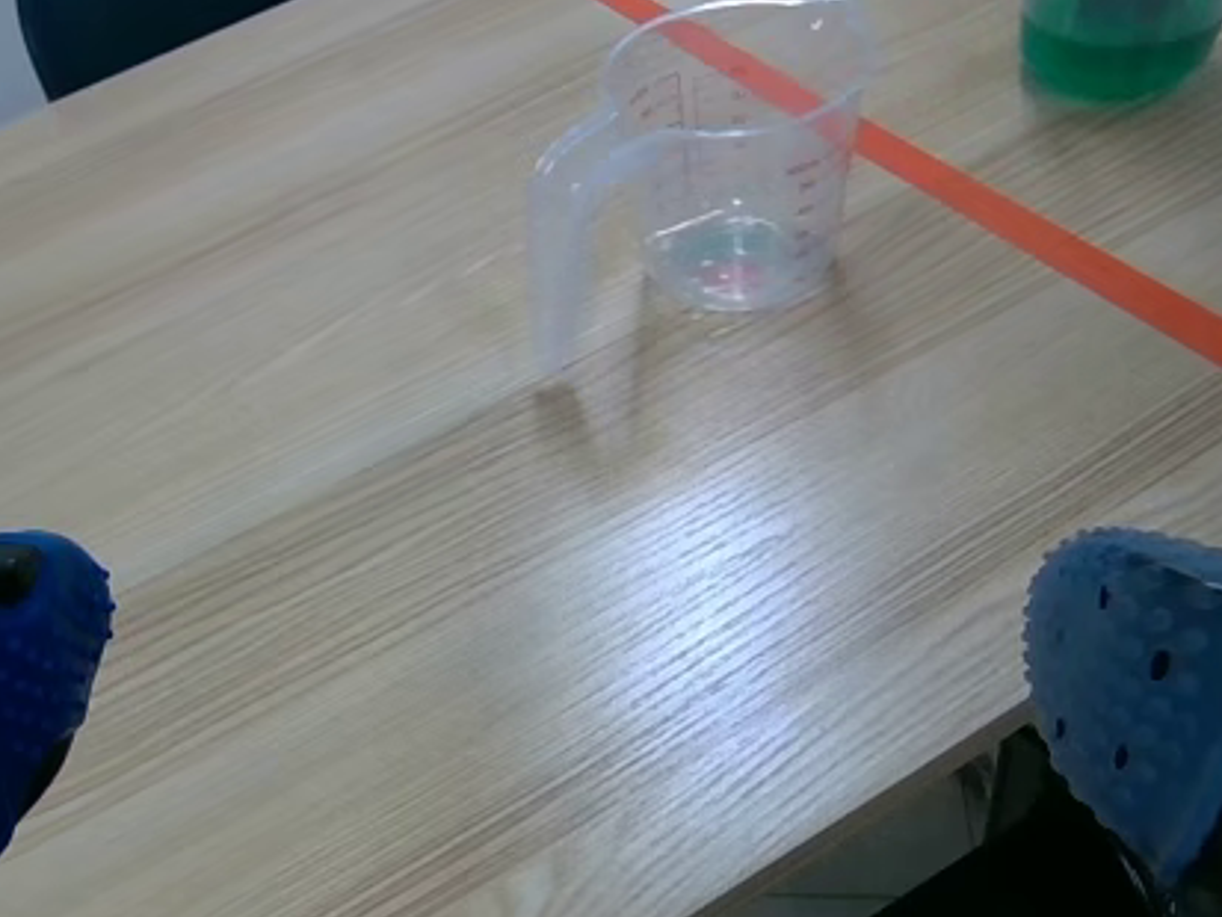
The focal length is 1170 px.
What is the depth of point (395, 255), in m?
0.507
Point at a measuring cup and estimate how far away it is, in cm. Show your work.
Position in the image: (735, 176)
Edges: (532, 217), (857, 119)
Size in the image = sqrt((857 - 532)**2 + (217 - 119)**2) = 339 px
True size ~ 11.4 cm
Distance from the camera = focal length * true size / size in the image = 1170 * 11.4 / 339 = 39.3 cm
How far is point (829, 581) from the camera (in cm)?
35.6
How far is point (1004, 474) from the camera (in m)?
0.370
